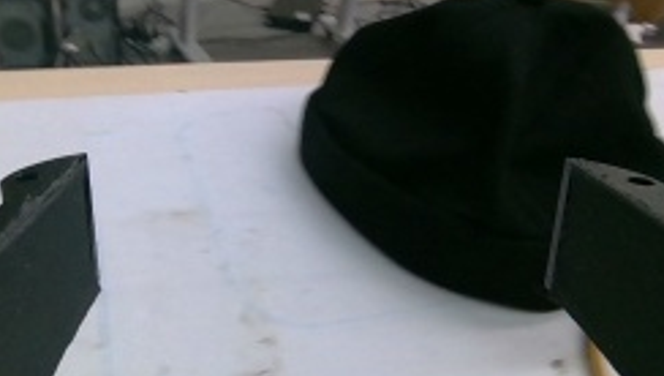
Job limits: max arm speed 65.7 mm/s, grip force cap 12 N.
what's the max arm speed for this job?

65.7 mm/s

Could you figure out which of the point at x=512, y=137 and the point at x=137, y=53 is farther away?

the point at x=137, y=53

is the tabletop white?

Yes, mostly white.

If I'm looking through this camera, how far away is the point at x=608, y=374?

about 0.247 m

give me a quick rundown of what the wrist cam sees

A black brimless-looking hat sits on a white, slightly marked work surface, toward the right side of the view. Two dark gripper fingers come in from the left and right edges. The background past the table edge is blurry and cluttered.

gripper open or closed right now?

Open, the fingers are well apart.

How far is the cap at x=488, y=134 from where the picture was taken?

about 0.266 m

